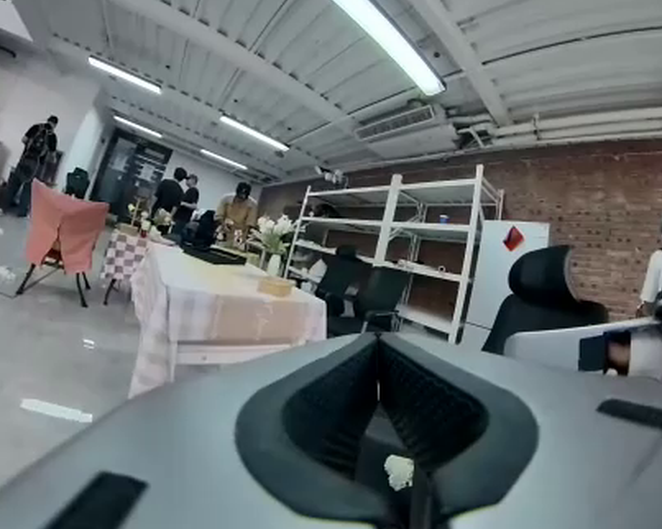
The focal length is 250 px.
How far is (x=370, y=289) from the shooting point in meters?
2.321

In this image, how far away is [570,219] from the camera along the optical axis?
157.9 cm

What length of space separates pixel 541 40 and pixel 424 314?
2.617 m

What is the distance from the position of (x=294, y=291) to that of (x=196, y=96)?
14.089ft

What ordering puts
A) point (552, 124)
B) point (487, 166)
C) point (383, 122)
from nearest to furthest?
point (552, 124), point (487, 166), point (383, 122)

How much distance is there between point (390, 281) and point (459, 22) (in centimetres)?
227.7

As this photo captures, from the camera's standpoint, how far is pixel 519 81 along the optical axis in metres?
1.454

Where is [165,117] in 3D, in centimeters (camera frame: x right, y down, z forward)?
(-379.5, -300.3, 448.6)

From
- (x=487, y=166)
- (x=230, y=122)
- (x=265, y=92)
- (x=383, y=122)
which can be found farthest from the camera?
(x=230, y=122)

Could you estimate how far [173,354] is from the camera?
687 mm

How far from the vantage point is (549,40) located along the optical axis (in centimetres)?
93.2

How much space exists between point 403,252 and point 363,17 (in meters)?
2.557

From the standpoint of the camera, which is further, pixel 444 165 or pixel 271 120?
pixel 271 120

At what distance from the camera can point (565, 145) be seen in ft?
5.207

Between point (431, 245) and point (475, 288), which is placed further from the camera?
point (431, 245)

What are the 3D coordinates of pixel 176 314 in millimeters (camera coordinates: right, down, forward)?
(-435, 152, 678)

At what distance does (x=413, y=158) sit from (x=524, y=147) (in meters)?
1.456

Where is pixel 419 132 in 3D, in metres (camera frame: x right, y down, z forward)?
(0.982, -1.487, 2.417)

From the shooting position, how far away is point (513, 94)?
164.1cm

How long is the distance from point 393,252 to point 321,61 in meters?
2.472

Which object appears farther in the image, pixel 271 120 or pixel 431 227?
pixel 271 120

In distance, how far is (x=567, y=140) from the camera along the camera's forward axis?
56.65 inches

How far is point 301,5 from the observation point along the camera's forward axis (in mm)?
1432
